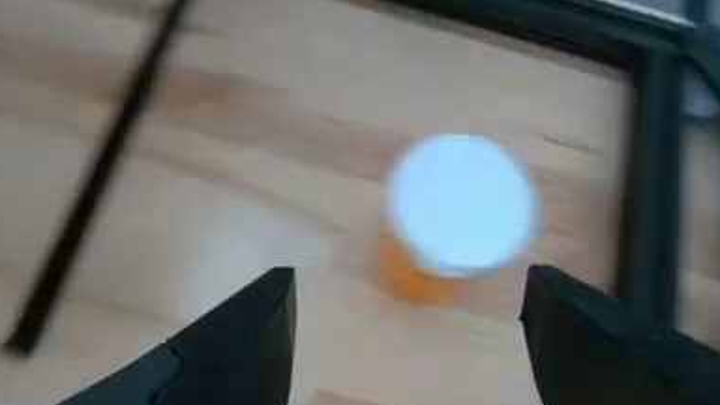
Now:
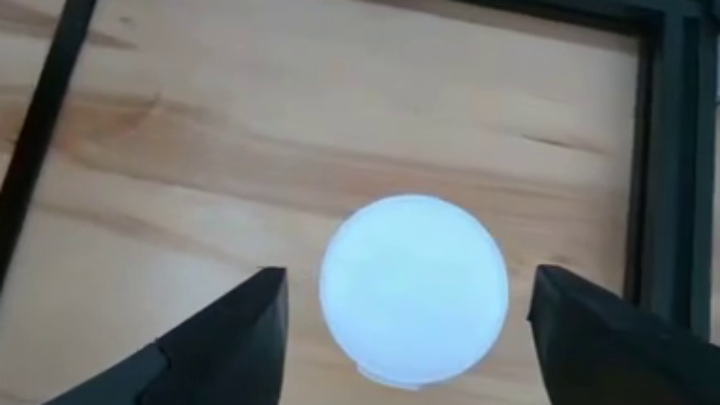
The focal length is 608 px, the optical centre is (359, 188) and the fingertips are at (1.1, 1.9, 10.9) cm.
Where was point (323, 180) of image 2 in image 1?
[366, 154]
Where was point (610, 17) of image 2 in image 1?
[607, 52]
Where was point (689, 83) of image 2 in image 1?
[669, 105]
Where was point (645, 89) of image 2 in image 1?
[634, 109]
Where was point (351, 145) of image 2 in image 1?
[391, 128]
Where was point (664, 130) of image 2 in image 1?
[648, 136]
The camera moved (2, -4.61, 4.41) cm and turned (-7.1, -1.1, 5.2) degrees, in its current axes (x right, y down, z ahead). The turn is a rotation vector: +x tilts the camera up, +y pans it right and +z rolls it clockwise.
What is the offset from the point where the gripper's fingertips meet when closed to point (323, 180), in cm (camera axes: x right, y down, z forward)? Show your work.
Match in image 1: (366, 154)
Lens distortion: small
Corrected for the turn = (366, 154) rotated by (7.1, 1.1, -5.2) degrees = (371, 77)
Shift in y = 77 - 180 = -103 px
Pixels from centre = 77 - 188 = -111 px
Depth = (focal length · move down - pixels from centre · move ahead) / shift = (608 · (-4.61) - (-111) · 4.41) / (-103) = (-2802.88 - (-489.51)) / (-103) = -2313.37 / (-103) = 22.5 cm
Right of the camera = (x - centre x) · depth / focal length = (323 - 359) · 22.5 / 608 = -1.3 cm
Down from the camera = (y - centre y) · depth / focal length = (180 - 188) · 22.5 / 608 = -0.3 cm
Offset = (right, down, depth) - fingertips = (-1.3, -0.3, 22.5) - (1.1, 1.9, 10.9) = (-2.4, -2.2, 11.6) cm
Would the fingertips close on that exact spot? no
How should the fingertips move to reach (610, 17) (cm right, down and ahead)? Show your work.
Match in image 1: (607, 52)
Lens distortion: small
Corrected for the turn = (607, 52) rotated by (7.1, 1.1, -5.2) degrees = (613, -55)
Shift in y = -55 - 17 = -72 px
Pixels from centre = -55 - 188 = -243 px
Depth = (focal length · move down - pixels from centre · move ahead) / shift = (608 · (-4.61) - (-243) · 4.41) / (-72) = (-2802.88 - (-1071.63)) / (-72) = -1731.25 / (-72) = 24.0 cm
Right of the camera = (x - centre x) · depth / focal length = (610 - 359) · 24.0 / 608 = 9.9 cm
Down from the camera = (y - centre y) · depth / focal length = (17 - 188) · 24.0 / 608 = -6.8 cm
Offset = (right, down, depth) - fingertips = (9.9, -6.8, 24.0) - (1.1, 1.9, 10.9) = (8.8, -8.7, 13.1) cm
Would the fingertips close on that exact spot? no
